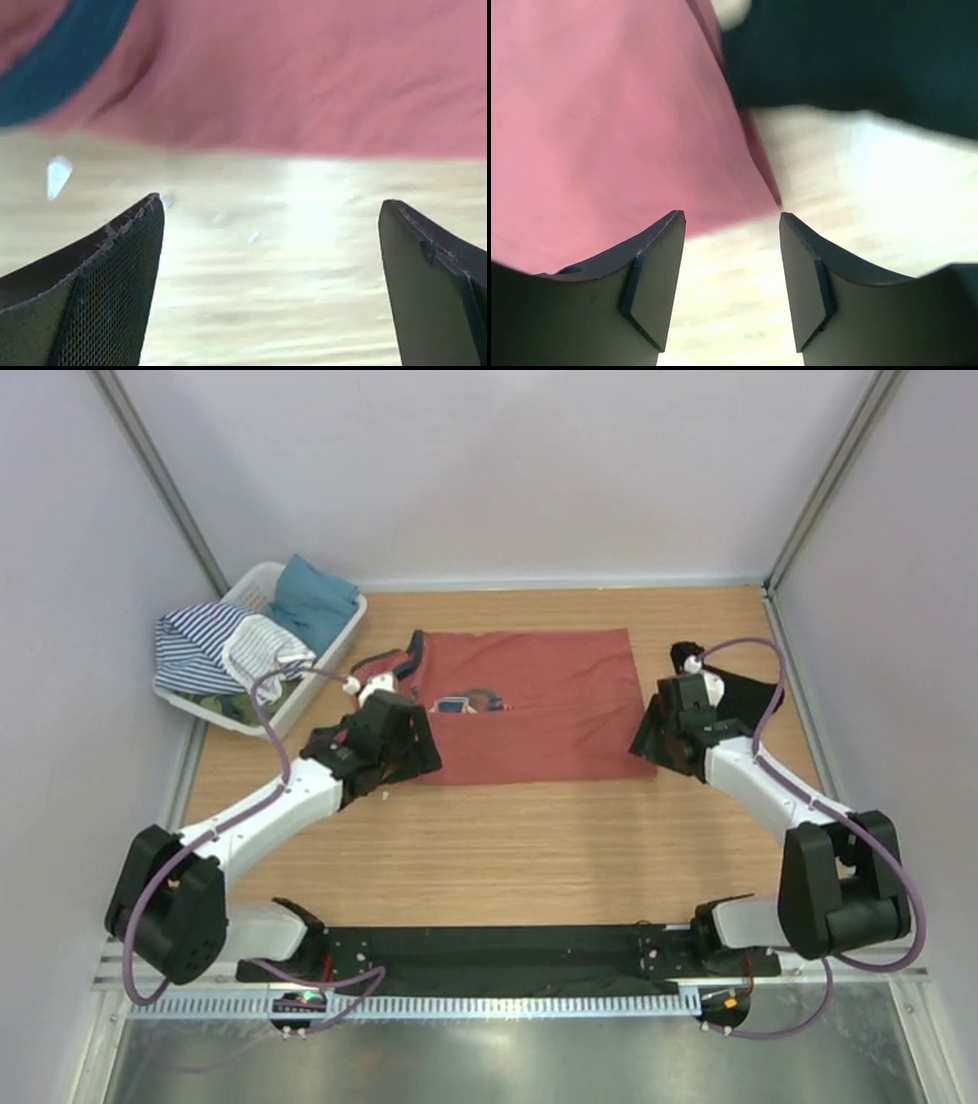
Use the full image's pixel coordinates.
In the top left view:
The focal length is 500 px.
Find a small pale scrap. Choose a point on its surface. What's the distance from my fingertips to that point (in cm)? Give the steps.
Where the fingertips would meet: pixel (275, 211), depth ≈ 14.9 cm
Small pale scrap: pixel (57, 176), depth ≈ 20.4 cm
Ahead = object depth - fingertip depth = 20.4 - 14.9 = 5.5 cm
Right of the fingertips ≈ -9.1 cm
Down from the fingertips ≈ -0.8 cm
Straight-line distance = sqrt(ahead^2 + right^2 + down^2) = sqrt(5.5^2 + (-9.1)^2 + (-0.8)^2) = 10.7 cm
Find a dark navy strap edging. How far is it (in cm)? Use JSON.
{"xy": [102, 7], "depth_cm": 18.9}
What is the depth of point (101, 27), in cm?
19.1
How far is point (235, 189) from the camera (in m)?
0.229
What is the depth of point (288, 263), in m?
0.246
